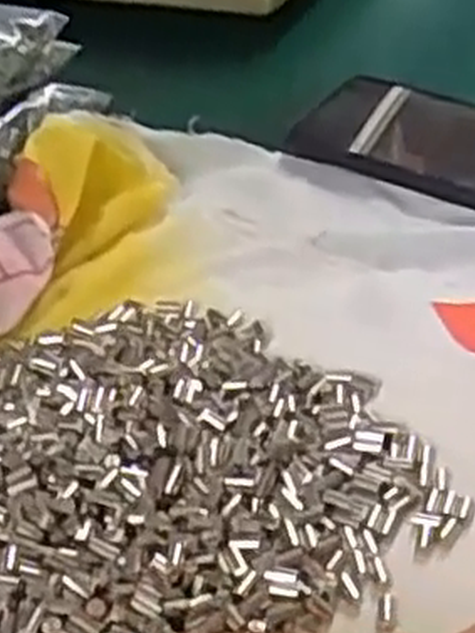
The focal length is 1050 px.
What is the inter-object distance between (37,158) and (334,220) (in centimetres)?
14.8

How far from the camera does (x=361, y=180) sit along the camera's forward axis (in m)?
0.559

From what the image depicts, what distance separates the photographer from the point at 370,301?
481mm

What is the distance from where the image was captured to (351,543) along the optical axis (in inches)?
14.46

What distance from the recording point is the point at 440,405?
1.383ft

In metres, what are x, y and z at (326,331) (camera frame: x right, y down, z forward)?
(0.039, 0.007, 0.467)

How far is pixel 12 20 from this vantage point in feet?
1.753

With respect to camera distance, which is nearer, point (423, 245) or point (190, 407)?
point (190, 407)

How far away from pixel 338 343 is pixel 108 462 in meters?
0.127

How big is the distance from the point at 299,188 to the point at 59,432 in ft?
0.752

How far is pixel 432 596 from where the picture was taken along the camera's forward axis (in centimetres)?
35.1

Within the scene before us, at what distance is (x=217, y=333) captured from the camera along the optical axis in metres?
0.472

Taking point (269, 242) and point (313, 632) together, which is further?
point (269, 242)

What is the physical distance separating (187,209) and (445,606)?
271mm

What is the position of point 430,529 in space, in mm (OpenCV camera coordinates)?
(69, 76, 371)

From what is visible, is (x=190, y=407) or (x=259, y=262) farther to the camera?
(x=259, y=262)

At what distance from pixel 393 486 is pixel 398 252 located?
150 mm

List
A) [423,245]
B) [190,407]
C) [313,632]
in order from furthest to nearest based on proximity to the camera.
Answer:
[423,245], [190,407], [313,632]

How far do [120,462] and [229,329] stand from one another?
0.365 feet

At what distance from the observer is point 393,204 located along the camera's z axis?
1.787 ft

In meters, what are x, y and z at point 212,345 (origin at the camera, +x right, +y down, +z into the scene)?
(-0.011, 0.013, 0.457)

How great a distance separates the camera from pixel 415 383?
434 mm

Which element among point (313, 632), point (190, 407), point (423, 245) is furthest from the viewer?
point (423, 245)
